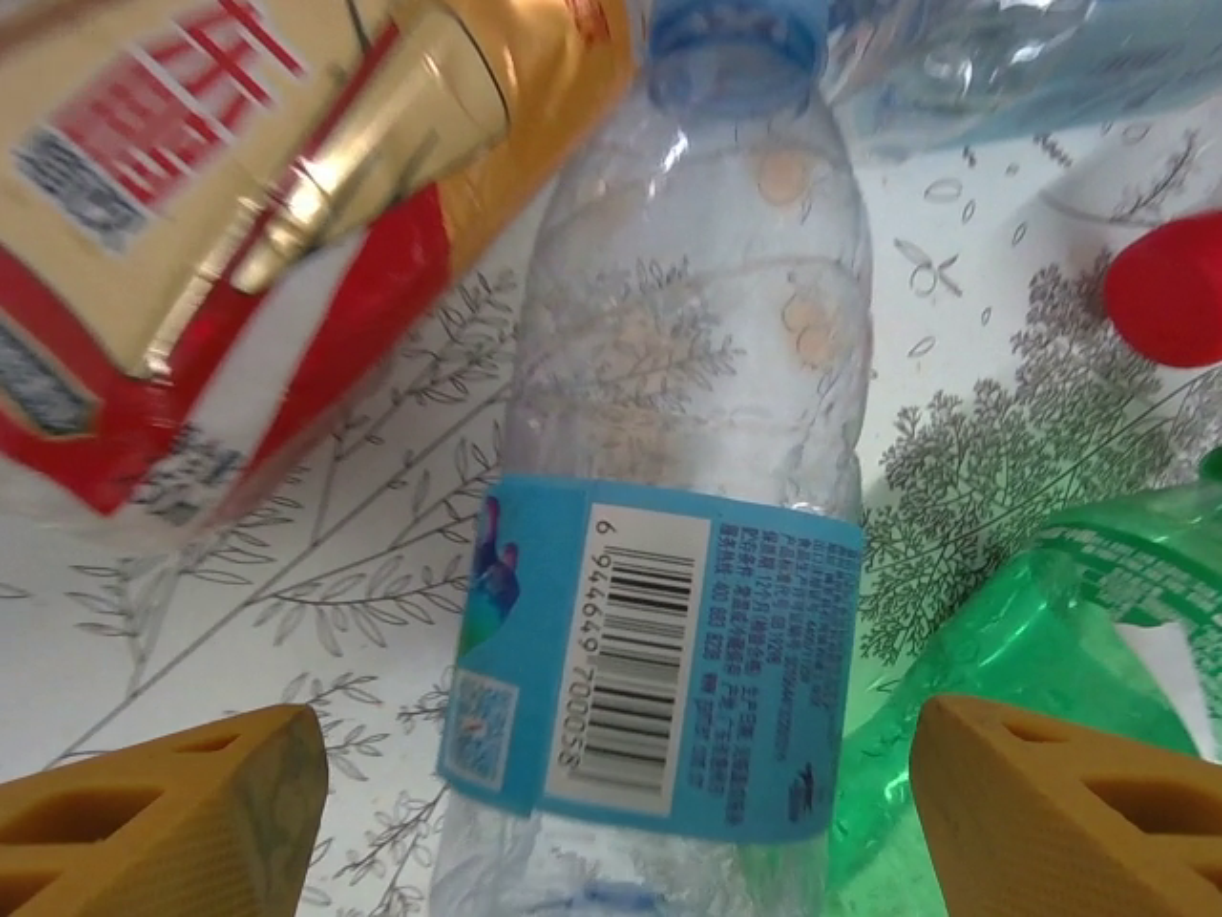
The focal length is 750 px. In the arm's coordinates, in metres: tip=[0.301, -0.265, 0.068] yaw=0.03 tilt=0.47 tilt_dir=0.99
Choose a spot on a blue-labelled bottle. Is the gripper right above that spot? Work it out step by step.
Blue-labelled bottle: pixel (669, 554)
Where the gripper would land: (618, 738)
Offset right in the picture: about 0.004 m
Offset up in the picture: about 0.025 m
Picture right, in the arm's axes = (cos(yaw), sin(yaw)) = (cos(0.03), sin(0.03)) = (1.000, 0.030)
Picture up, in the arm's axes = (-sin(yaw), cos(yaw)) = (-0.030, 1.000)
Move = offset right * picture right + offset up * picture up = 0.004 * (1.000, 0.030) + 0.025 * (-0.030, 1.000) = (0.003, 0.025) m
New position = tip + move = (0.301, -0.265) + (0.003, 0.025) = (0.304, -0.240) m
Length of the move = sqrt(0.003^2 + 0.025^2) = 0.025 m
Lined up (within 0.02 m)? 0.025 >= 0.02, so no
